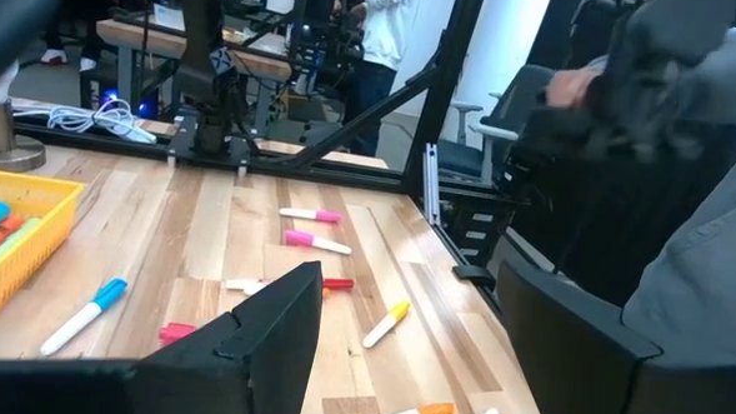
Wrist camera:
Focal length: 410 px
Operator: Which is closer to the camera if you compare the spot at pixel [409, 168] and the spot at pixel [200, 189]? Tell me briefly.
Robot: The spot at pixel [200, 189], it seems.
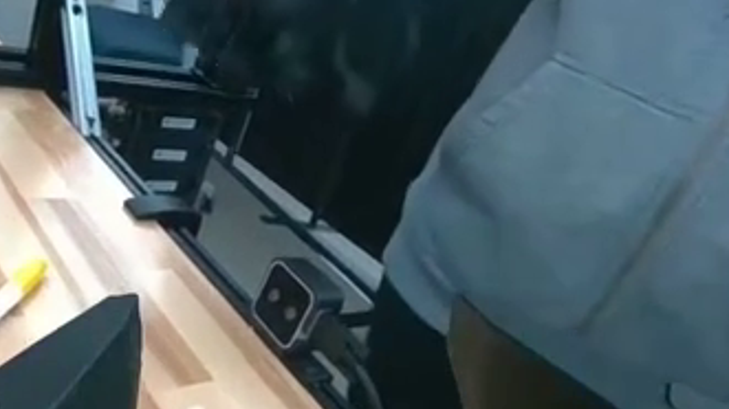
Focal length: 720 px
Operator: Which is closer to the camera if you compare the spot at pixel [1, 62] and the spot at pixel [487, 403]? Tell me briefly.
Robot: The spot at pixel [487, 403], it seems.
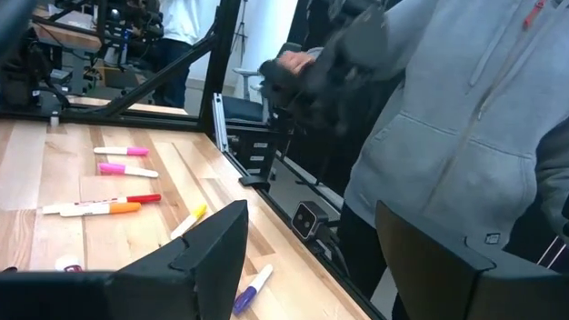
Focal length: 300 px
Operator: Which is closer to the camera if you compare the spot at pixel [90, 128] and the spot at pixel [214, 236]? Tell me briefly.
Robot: The spot at pixel [214, 236], it seems.
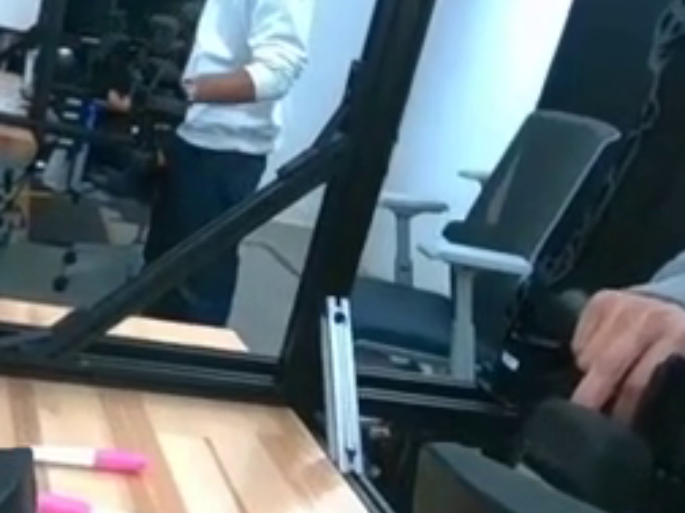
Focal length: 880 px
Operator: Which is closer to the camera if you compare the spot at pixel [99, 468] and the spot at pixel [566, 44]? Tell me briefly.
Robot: The spot at pixel [99, 468], it seems.
